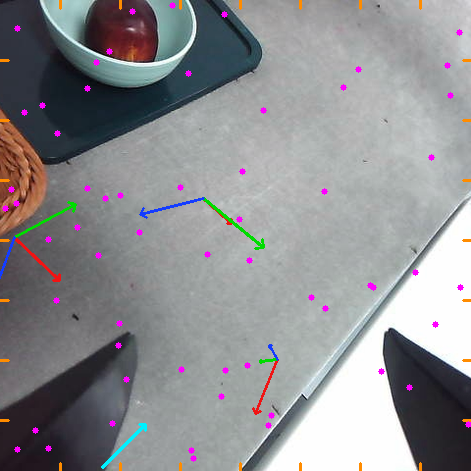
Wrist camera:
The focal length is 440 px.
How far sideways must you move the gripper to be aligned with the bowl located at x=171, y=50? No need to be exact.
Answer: 8cm to the left
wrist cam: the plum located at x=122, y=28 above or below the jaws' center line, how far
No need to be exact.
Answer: 10cm up
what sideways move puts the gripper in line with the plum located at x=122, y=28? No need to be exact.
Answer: 11cm to the left
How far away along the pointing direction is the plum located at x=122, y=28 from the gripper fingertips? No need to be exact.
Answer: 28cm
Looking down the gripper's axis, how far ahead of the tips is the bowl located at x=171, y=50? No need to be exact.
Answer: 32cm
